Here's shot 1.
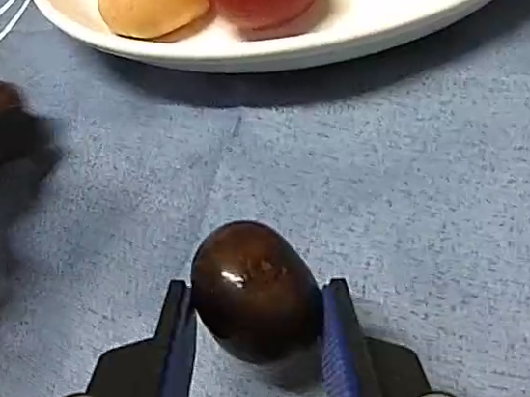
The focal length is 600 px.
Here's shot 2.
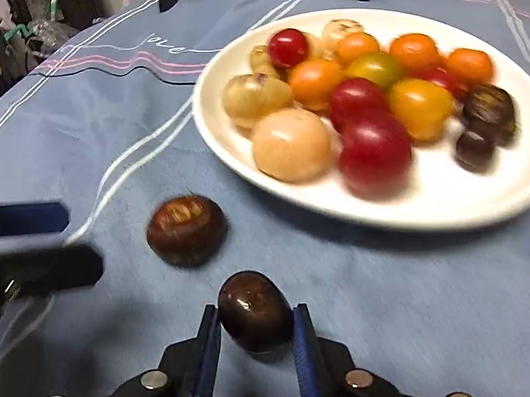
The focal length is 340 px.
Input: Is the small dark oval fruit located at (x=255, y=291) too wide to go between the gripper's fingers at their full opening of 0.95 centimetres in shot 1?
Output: yes
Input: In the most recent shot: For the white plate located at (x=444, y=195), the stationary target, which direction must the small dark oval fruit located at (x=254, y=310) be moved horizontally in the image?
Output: right
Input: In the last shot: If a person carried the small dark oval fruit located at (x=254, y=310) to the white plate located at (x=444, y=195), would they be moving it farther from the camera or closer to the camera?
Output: farther
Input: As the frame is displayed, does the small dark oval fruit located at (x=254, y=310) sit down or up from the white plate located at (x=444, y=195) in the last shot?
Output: down
